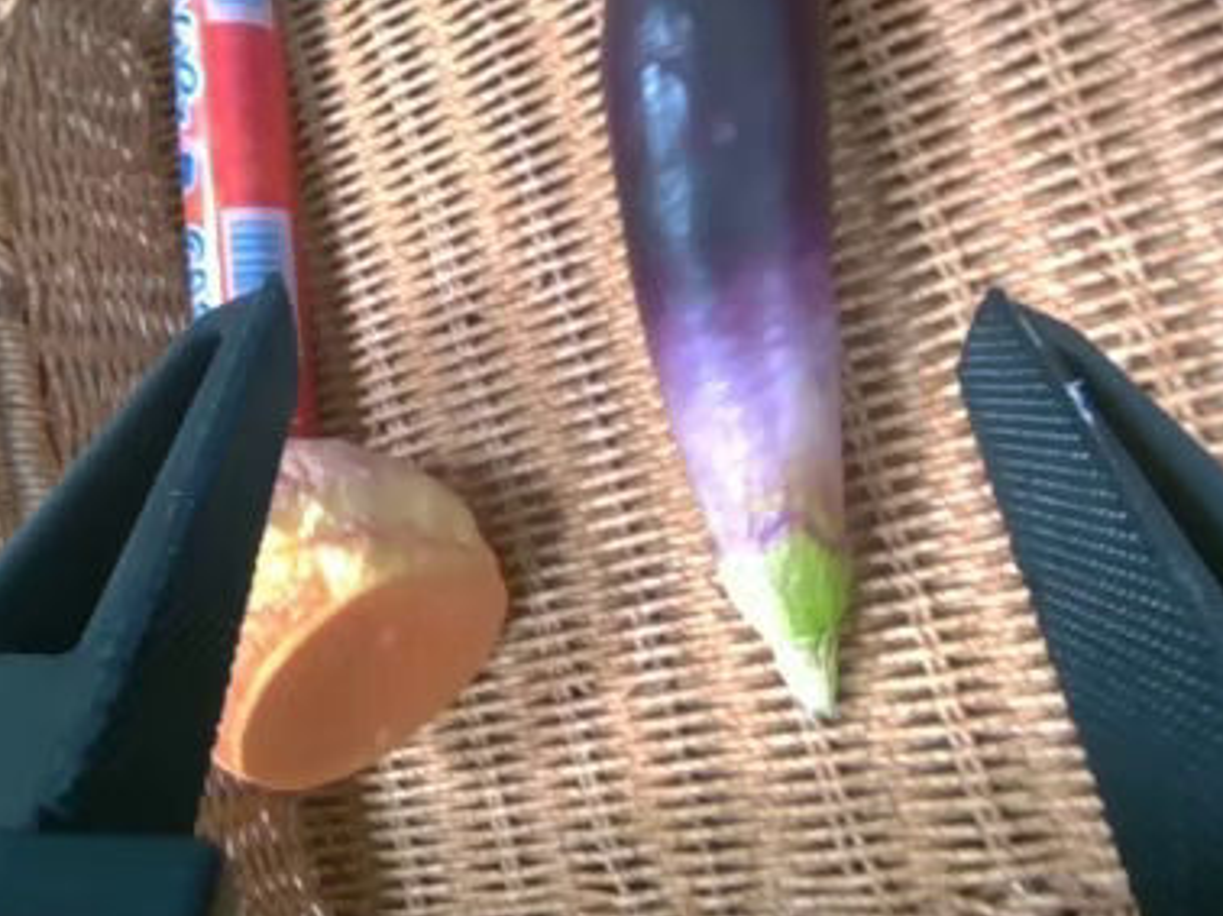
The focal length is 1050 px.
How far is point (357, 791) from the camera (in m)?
0.29
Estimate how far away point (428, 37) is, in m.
0.28
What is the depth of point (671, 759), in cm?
24.4
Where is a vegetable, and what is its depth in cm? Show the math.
Position in the image: (710, 50)
Edge pixels: (634, 291), (831, 281)
Size in the image = sqrt((831 - 634)^2 + (291 - 281)^2) = 197 px
True size ≈ 4.0 cm
Depth = focal length * true size / size in the image = 1050 * 4.0 / 197 = 21.3 cm
